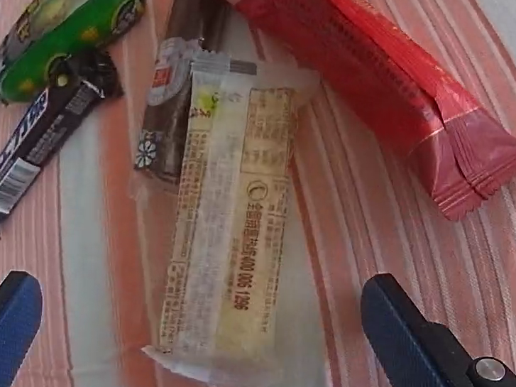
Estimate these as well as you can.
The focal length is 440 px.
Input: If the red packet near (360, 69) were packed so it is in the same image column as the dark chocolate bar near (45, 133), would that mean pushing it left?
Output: Yes.
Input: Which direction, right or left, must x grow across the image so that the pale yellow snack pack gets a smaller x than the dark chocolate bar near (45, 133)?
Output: Left.
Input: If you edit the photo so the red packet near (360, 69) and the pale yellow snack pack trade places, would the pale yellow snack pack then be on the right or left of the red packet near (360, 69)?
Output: Right.
